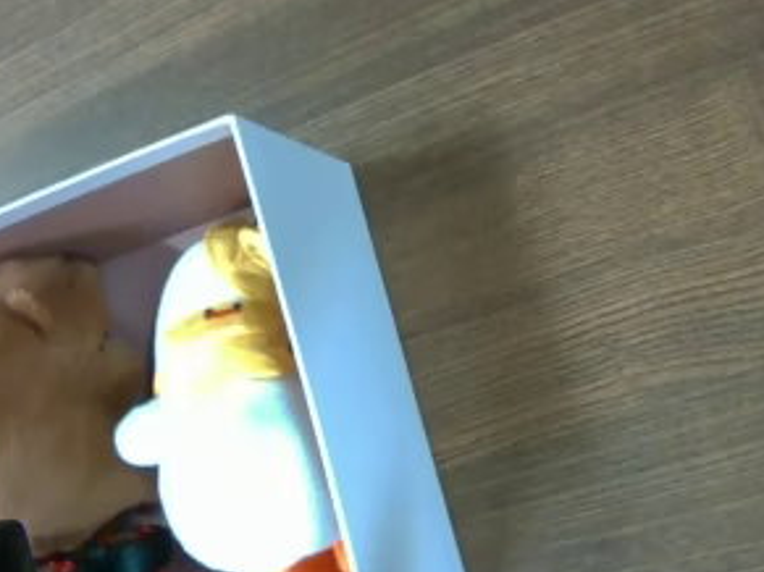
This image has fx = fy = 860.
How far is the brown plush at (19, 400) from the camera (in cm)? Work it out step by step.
True size ≈ 10.0 cm
Opposite edges: (7, 263), (32, 543)
Size in the image = √((32 - 7)² + (543 - 263)²) = 281 px
Depth = focal length × true size / size in the image = 860 × 10.0 / 281 = 30.6 cm
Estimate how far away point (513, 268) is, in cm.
32.8
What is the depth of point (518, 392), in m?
0.324
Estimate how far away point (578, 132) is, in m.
0.325
